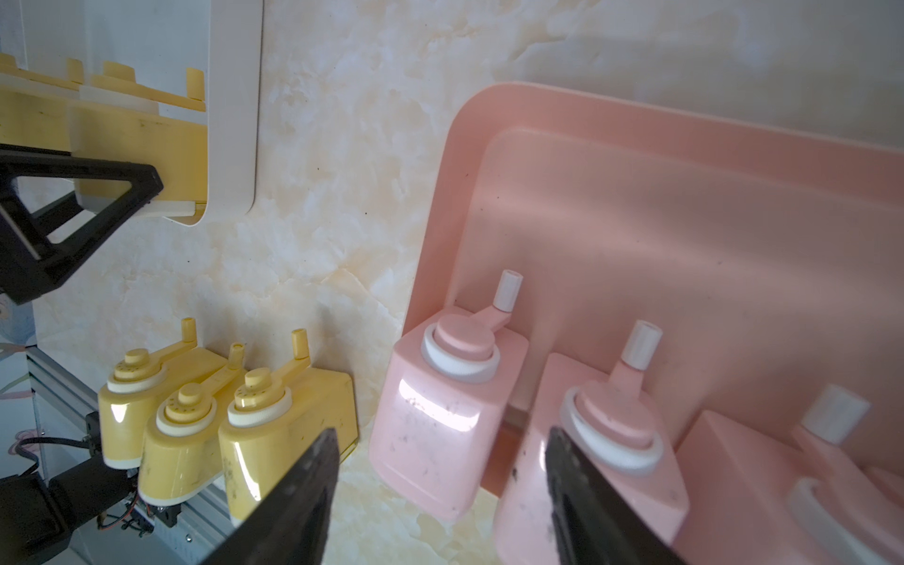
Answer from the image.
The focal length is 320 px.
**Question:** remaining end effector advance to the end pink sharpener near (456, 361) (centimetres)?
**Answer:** Along the gripper's pointing direction, the end pink sharpener near (456, 361) lies ahead of the fingertips by 4 centimetres.

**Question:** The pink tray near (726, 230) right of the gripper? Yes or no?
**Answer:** yes

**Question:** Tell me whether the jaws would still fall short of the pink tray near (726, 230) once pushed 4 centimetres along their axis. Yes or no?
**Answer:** yes

